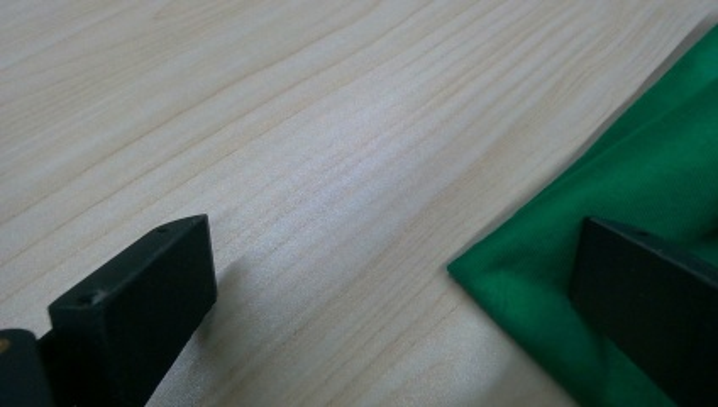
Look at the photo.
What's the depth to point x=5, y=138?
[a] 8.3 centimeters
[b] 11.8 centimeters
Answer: b
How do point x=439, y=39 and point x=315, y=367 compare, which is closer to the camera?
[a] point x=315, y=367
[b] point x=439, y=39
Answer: a
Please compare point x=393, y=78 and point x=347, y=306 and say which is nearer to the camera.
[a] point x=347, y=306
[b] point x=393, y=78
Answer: a
